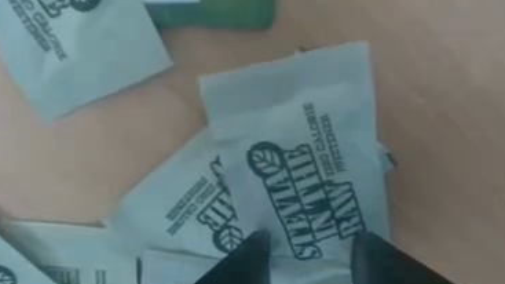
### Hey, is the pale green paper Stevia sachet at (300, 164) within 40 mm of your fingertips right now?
Yes

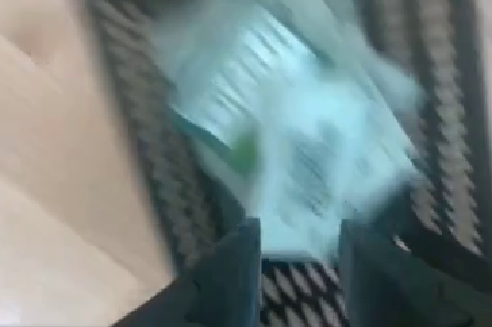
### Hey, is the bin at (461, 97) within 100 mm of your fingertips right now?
Yes

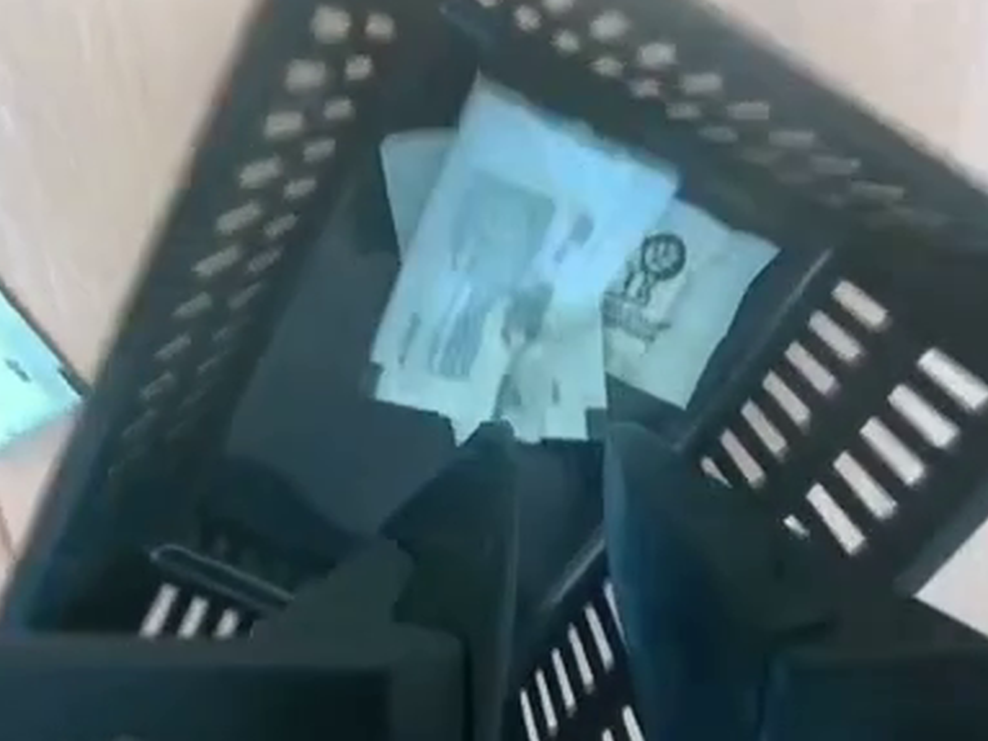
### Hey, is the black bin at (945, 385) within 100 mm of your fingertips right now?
Yes

